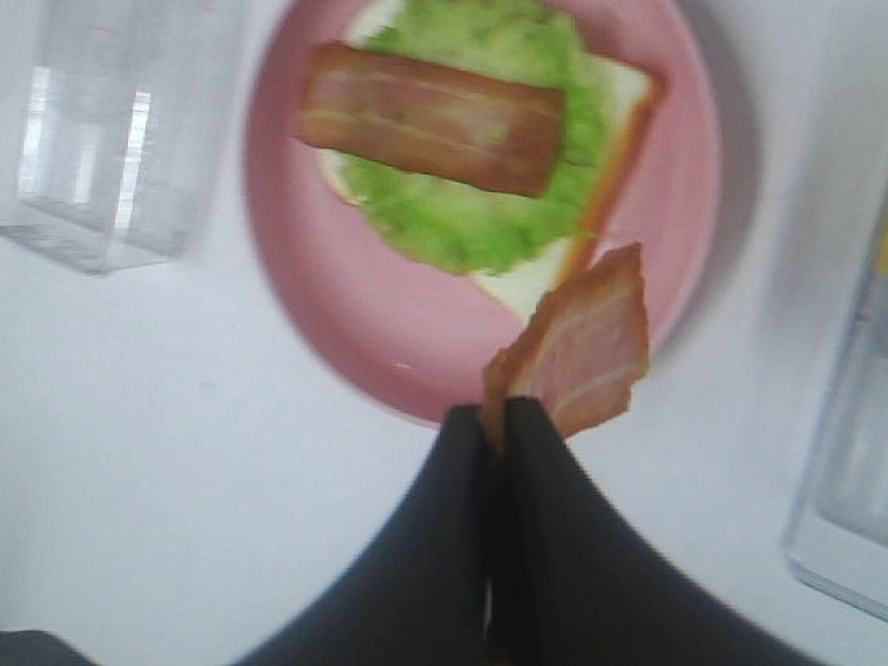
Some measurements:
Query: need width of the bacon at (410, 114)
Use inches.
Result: roughly 1.7 inches
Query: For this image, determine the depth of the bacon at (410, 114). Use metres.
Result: Approximately 0.317 metres.
